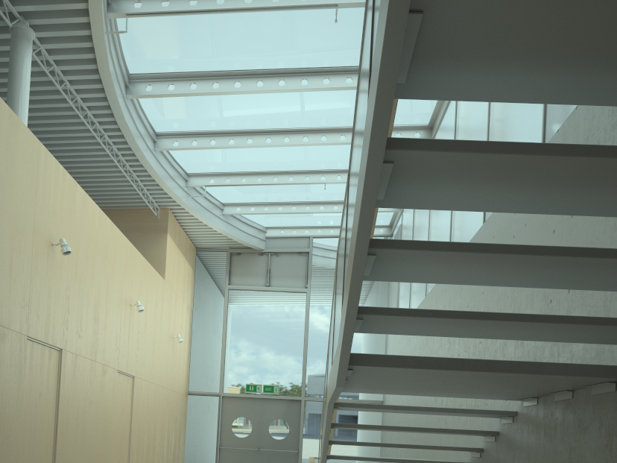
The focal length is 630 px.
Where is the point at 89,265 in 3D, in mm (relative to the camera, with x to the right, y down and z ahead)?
(-2871, 425, 8461)

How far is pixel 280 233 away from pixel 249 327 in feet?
7.89

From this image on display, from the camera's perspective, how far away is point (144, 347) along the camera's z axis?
36.2 feet

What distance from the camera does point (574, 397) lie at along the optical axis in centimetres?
402

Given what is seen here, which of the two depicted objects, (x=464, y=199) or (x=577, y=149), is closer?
(x=577, y=149)

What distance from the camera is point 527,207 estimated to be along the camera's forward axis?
8.23 ft

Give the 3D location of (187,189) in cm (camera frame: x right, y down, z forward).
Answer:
(-231, -76, 1279)

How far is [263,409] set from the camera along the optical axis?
14.7m

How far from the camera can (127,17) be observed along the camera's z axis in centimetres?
786

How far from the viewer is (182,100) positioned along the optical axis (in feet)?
33.3

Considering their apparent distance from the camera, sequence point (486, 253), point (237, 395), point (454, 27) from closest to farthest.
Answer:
point (454, 27), point (486, 253), point (237, 395)

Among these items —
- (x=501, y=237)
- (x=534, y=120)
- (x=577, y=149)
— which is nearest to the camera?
(x=577, y=149)

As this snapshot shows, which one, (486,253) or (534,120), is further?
(534,120)

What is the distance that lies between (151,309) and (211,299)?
13.2 ft

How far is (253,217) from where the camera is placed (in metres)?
15.3

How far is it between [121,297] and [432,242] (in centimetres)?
803

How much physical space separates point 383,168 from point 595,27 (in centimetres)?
69

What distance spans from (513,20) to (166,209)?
11769 millimetres

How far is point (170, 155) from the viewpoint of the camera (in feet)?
39.1

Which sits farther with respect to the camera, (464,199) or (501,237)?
(501,237)

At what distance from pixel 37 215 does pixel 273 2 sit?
3425 millimetres

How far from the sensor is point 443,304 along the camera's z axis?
8.68m

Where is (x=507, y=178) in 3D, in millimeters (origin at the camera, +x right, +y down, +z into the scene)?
(661, -161, 2280)
